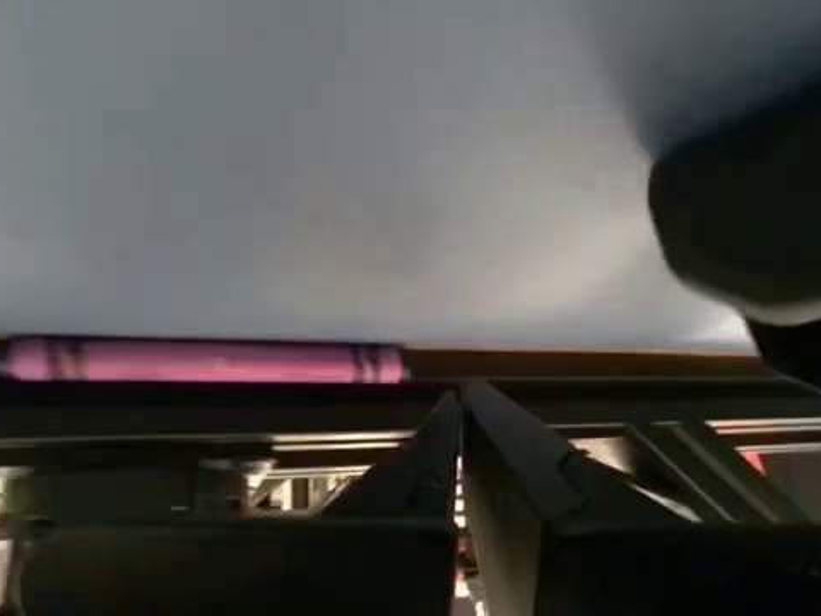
Q: What is the length of the pink-purple crayon at (200, 361) at its widest or tallest, whichever is longer? Roughly is fine. Spell it out.
A: eight centimetres
